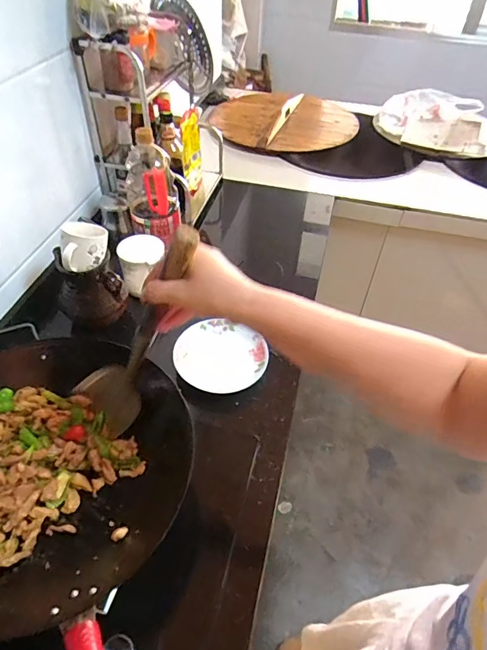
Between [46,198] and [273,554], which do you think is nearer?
[46,198]

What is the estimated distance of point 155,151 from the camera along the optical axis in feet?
2.957

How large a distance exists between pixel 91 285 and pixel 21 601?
20.43 inches

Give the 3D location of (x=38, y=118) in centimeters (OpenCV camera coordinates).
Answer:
(-39.8, -40.0, 84.1)

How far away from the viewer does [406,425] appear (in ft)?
1.321

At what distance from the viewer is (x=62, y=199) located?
0.925m

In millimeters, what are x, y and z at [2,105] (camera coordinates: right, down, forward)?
(-425, -385, 763)

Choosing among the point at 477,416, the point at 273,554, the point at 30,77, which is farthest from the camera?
the point at 273,554

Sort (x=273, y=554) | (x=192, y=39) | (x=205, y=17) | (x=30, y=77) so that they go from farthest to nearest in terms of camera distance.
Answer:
(x=205, y=17), (x=273, y=554), (x=192, y=39), (x=30, y=77)

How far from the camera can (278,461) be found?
0.714m

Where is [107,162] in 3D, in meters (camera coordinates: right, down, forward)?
(-0.329, -0.392, 1.046)

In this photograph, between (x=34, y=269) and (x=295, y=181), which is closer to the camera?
(x=34, y=269)

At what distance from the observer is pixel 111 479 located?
1.928 feet

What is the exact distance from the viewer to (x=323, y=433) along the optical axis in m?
1.583

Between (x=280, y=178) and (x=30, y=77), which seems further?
(x=280, y=178)

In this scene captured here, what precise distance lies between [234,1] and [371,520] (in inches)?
92.71

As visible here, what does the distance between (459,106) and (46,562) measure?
5.817 ft

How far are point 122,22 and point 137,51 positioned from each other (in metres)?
0.079

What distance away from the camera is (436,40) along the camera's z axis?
2245 mm

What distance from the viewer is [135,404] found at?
0.628 meters

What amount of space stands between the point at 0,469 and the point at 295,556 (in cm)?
104.9

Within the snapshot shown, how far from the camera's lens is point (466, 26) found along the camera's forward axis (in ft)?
6.778

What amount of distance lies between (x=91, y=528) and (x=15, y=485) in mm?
116
